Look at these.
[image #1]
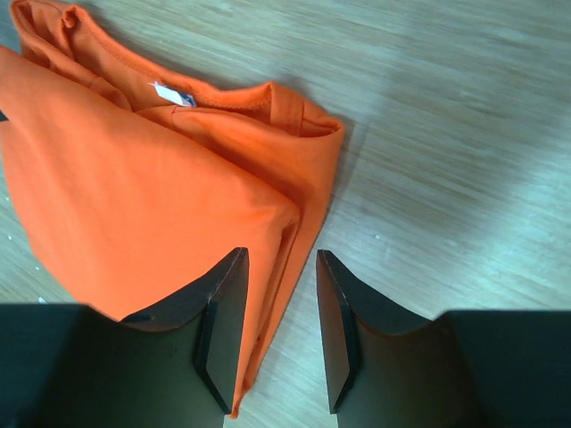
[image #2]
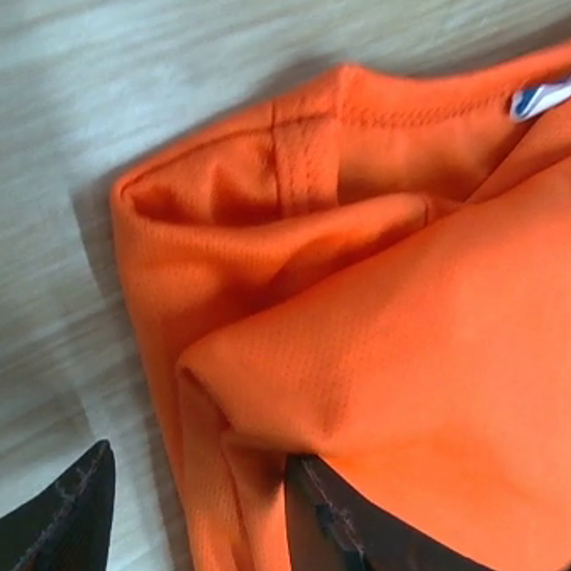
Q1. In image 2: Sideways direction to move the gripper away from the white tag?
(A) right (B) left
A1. (B)

